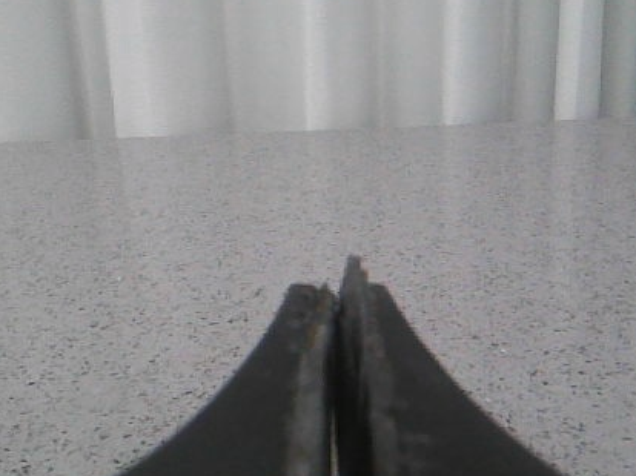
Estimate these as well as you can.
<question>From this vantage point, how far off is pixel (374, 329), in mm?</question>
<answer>about 98 millimeters</answer>
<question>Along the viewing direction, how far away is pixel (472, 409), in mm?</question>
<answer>about 81 millimeters</answer>
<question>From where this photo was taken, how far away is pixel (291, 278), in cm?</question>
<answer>about 40.7 centimeters</answer>
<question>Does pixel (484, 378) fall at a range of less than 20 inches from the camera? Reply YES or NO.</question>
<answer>YES</answer>
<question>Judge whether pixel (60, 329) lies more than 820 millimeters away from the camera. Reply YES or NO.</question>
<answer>NO</answer>
